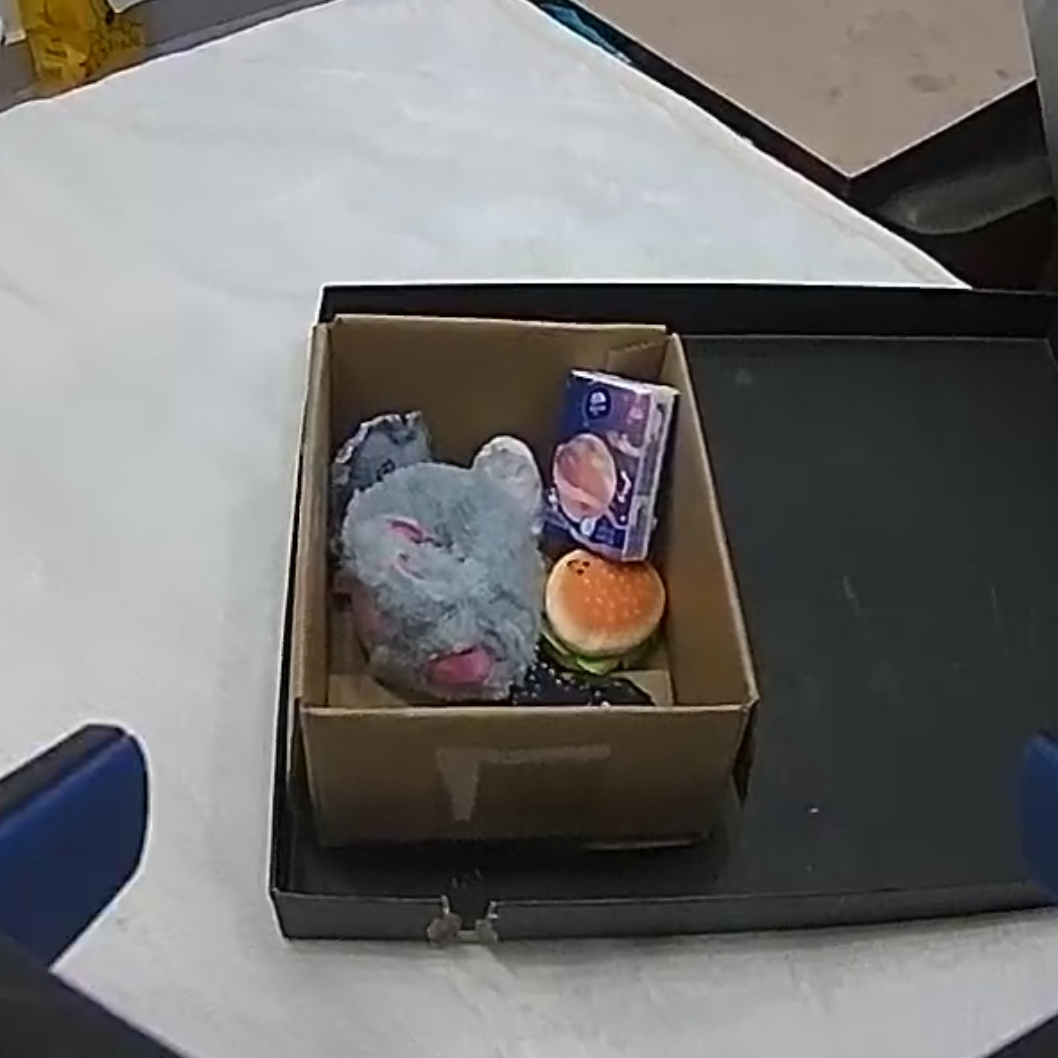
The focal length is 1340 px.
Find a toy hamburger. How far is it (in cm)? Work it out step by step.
Location: (607, 608)
Endpoints: (590, 671), (613, 562)
Size in the image = sqrt((613 - 590)^2 + (671 - 562)^2) = 111 px
Real size: about 4.6 cm
Distance = focal length * real size / size in the image = 1340 * 4.6 / 111 = 55.5 cm
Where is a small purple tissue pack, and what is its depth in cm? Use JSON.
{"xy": [615, 461], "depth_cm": 53.9}
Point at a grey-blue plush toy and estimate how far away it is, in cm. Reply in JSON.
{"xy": [427, 578], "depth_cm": 49.4}
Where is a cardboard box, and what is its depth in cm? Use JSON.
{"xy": [508, 775], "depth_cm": 43.9}
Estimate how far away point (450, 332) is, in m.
0.557
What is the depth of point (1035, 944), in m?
0.473
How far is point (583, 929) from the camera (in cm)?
45.9
